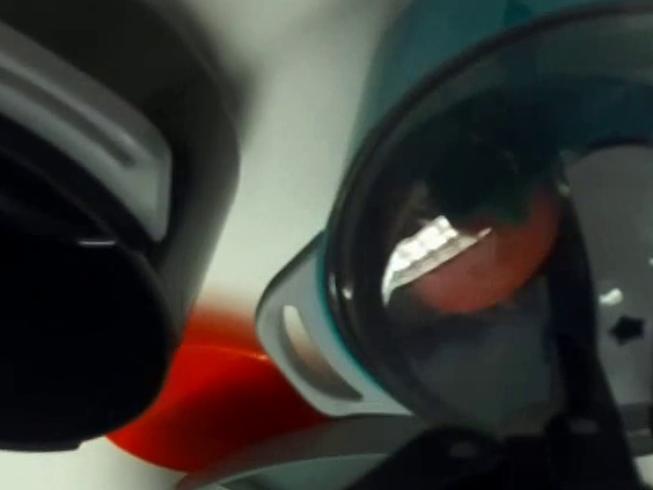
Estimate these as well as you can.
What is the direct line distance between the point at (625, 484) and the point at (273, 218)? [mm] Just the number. 204
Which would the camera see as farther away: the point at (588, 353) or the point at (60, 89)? point at (60, 89)
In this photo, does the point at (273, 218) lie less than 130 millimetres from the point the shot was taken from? No
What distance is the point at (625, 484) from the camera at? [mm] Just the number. 100
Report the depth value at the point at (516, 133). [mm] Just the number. 148
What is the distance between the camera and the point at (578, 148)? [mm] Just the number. 146
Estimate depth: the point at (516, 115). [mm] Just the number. 146
